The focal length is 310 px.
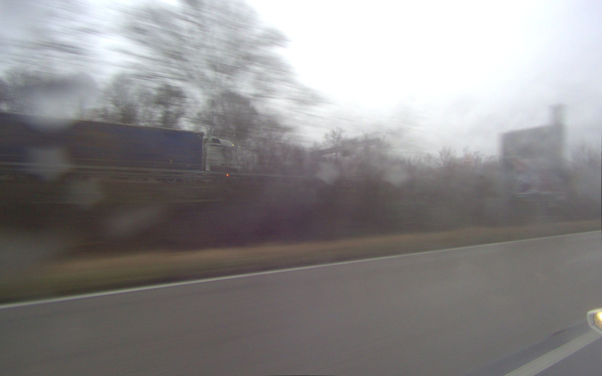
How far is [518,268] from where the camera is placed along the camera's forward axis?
20.3ft

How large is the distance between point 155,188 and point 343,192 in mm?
7431

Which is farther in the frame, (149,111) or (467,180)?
(467,180)

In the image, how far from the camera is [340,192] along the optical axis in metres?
12.9

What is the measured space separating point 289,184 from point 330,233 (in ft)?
8.57

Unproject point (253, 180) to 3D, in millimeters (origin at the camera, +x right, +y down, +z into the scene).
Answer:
(-1775, -317, 11079)

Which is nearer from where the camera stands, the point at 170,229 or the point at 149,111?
the point at 170,229

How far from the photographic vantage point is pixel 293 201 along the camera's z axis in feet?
38.7

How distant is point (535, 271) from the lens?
593 centimetres

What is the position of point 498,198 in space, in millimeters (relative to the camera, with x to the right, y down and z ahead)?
(12952, 536, 20448)

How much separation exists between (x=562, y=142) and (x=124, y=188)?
19862mm

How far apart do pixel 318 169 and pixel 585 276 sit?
10130mm

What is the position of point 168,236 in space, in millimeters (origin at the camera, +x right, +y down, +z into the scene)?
(-4307, 1421, 9830)

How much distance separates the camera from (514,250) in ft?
26.4

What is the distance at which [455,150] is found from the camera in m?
33.0

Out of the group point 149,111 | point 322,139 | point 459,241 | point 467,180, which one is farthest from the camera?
point 467,180

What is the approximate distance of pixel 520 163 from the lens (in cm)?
1742

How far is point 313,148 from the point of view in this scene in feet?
43.3

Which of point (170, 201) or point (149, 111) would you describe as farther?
point (149, 111)

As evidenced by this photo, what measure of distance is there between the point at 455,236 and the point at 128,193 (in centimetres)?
1022

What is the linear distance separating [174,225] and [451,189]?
14.6m

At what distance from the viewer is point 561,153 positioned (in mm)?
15733

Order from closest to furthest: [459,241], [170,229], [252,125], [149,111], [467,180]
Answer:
[459,241]
[170,229]
[149,111]
[252,125]
[467,180]
